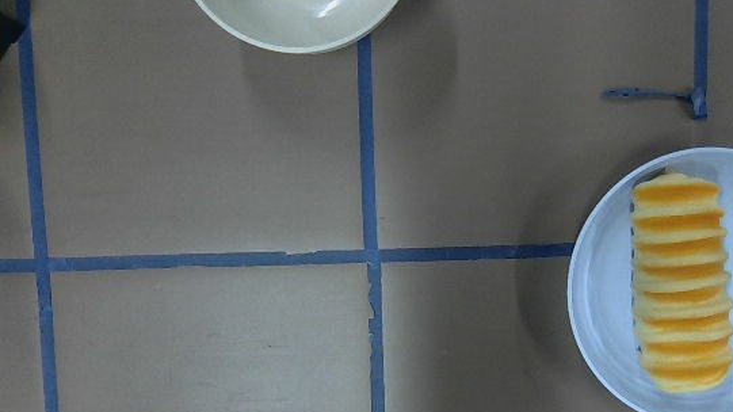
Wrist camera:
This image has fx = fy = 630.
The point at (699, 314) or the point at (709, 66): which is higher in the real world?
It's the point at (699, 314).
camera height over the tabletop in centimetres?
The camera is at 46.0 centimetres.
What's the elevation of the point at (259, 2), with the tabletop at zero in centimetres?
Its height is 1.6 centimetres.
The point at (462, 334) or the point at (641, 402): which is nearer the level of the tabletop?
It's the point at (462, 334).
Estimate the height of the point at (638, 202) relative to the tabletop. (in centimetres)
Its height is 1.9 centimetres.
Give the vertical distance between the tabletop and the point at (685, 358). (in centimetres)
Its height is 3.5 centimetres.
